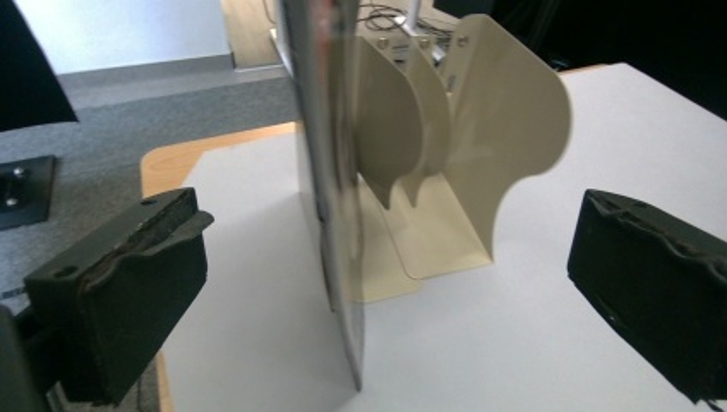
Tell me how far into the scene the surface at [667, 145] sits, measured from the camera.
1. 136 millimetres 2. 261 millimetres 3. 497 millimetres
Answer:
3
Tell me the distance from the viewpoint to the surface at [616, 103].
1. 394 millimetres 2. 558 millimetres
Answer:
2
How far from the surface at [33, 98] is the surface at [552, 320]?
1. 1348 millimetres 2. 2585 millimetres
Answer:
1
